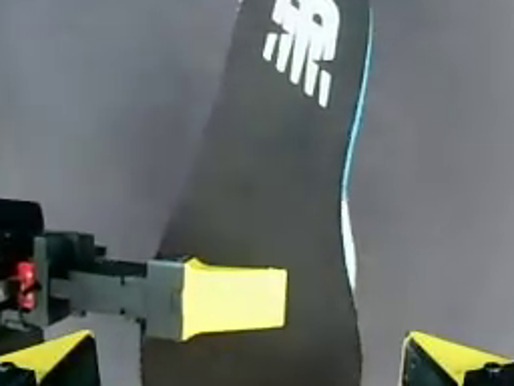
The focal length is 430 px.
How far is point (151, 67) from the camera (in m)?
0.413
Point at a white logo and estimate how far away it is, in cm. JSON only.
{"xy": [306, 17], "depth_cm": 16.1}
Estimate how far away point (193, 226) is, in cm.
15.0
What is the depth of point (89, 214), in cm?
41.7
